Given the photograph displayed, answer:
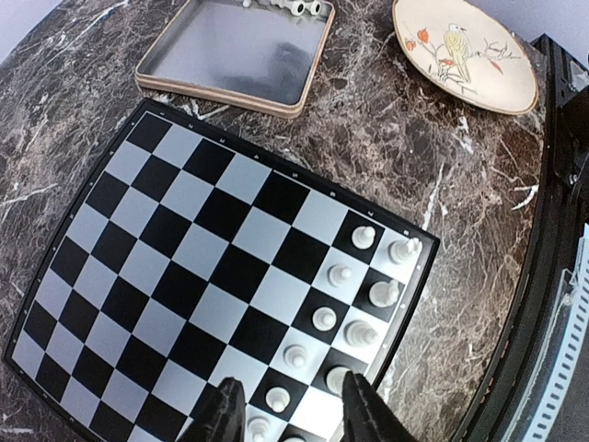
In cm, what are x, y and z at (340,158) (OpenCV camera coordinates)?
(4.6, -5.3, 26.0)

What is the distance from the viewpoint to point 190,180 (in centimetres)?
23.2

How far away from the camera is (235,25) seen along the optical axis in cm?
30.0

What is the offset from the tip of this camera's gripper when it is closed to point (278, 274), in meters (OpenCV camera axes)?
(-0.008, -0.018, 0.124)

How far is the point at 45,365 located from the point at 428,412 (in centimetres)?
31.5

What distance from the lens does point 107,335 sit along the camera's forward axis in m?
0.198

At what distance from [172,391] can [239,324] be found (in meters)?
0.071

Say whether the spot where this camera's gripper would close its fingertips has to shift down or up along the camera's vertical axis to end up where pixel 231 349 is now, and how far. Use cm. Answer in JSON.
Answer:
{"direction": "down", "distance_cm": 3.2}

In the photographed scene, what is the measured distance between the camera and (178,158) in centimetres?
23.7

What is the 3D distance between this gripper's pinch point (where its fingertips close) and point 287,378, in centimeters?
11.7

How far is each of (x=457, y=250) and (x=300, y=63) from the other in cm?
22.8

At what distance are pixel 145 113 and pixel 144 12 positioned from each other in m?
0.186

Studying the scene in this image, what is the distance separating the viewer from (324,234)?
0.740ft

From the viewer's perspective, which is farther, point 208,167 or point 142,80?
point 142,80

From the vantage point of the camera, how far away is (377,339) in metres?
0.206

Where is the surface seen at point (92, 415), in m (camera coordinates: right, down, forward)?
(-0.150, 0.149, 0.181)

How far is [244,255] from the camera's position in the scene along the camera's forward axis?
219 mm

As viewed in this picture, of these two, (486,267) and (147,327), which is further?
(486,267)

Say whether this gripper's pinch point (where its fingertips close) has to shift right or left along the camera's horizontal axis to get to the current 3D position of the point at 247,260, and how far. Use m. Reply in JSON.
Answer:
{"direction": "left", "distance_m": 0.030}

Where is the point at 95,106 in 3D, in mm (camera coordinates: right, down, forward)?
(-196, -119, 268)

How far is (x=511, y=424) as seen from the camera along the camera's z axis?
0.197 m

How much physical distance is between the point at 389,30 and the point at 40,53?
1.474ft

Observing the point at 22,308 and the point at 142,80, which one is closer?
the point at 22,308

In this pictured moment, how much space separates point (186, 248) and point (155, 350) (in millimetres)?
78

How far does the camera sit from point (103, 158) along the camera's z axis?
0.235m
